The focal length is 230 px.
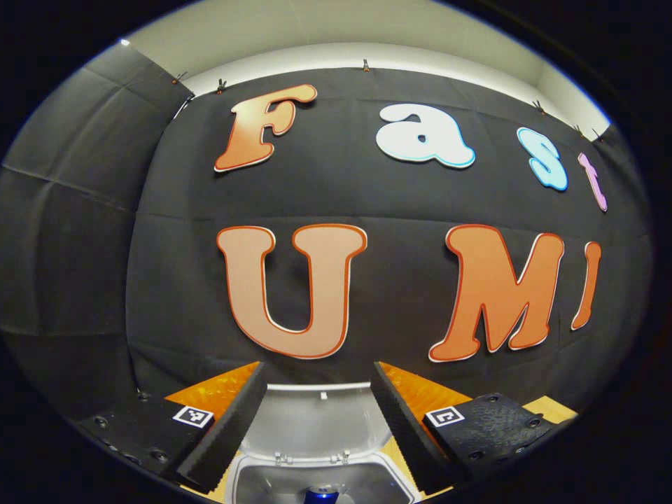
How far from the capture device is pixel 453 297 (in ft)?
1.334

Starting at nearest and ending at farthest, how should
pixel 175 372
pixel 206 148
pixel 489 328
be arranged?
pixel 489 328, pixel 175 372, pixel 206 148

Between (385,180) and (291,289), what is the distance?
1.105 ft

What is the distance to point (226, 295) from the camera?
1.586 ft

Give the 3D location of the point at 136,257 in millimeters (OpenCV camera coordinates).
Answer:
(-581, 14, 465)

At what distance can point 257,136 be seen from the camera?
21.25 inches

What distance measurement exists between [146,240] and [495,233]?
0.898 m

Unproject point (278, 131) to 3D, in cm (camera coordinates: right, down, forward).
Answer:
(-15.4, -38.6, 53.2)

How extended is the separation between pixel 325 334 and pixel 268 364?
0.186 metres

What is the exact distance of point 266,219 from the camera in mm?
481

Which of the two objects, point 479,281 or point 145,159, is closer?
point 479,281

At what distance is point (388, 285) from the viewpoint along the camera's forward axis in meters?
0.426

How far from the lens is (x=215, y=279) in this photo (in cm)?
48.8

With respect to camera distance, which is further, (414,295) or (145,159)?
(145,159)

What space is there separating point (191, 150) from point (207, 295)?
0.533 metres

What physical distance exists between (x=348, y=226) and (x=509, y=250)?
1.222 ft

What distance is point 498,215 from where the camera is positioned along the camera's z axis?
41.6cm

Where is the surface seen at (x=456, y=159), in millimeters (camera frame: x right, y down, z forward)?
(308, -263, 460)

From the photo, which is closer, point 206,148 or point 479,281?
point 479,281

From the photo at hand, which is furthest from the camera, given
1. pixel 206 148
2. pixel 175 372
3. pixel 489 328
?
pixel 206 148

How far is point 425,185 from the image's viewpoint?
453 millimetres

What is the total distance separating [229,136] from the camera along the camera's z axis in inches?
22.08

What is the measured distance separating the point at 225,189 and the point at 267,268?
27.1 cm
